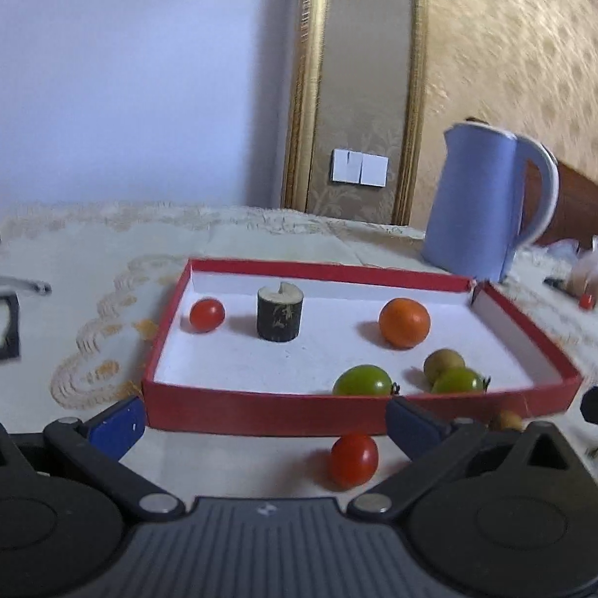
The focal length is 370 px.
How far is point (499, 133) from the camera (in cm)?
39.2
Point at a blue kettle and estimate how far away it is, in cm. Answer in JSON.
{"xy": [490, 201], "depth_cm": 43.0}
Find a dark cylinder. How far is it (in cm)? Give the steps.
Position in the image: (279, 313)
Endpoints: (257, 311), (301, 313)
Span in the image = √((301 - 257)² + (313 - 311)²) = 44 px
Actual span ≈ 3.3 cm
Depth = focal length · actual span / span in the image = 370 · 3.3 / 44 = 27.8 cm
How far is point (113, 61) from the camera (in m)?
0.742
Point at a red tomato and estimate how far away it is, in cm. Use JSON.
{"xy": [353, 459], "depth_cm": 15.8}
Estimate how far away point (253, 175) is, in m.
0.987
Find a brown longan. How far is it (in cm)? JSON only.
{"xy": [443, 361], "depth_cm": 23.7}
